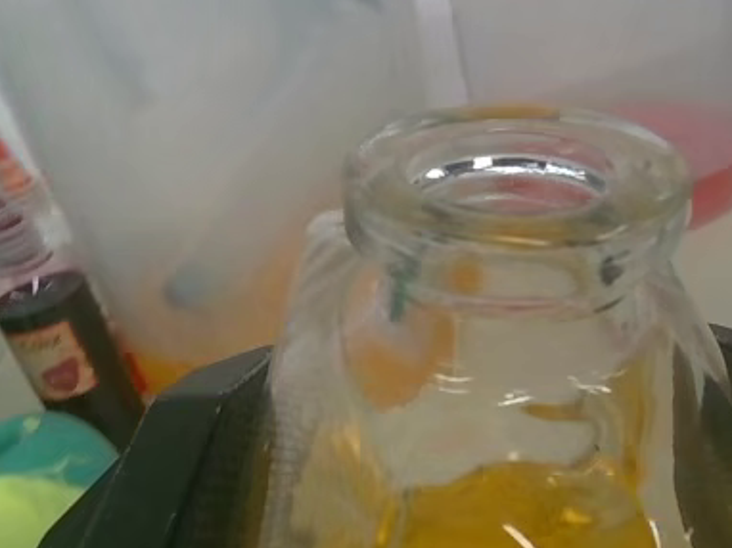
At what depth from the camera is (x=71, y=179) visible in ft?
0.937

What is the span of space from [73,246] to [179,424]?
0.264 m

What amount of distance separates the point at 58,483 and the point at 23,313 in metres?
0.084

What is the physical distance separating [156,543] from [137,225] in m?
0.239

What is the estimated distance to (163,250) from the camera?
0.289m

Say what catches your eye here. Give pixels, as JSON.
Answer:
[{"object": "bottle", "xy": [508, 485]}]

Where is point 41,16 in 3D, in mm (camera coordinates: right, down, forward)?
(-103, -82, 249)

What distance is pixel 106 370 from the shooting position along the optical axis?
1.097 ft

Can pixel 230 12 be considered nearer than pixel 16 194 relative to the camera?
Yes

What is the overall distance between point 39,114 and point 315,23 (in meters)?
0.102

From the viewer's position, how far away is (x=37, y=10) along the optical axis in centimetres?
24.8

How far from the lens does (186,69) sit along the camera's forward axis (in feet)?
0.826

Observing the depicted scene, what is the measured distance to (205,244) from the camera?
0.932ft

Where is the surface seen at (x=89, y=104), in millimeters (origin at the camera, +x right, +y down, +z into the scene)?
(-93, -57, 262)

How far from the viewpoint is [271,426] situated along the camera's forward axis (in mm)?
76

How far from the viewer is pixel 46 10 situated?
24.7 centimetres
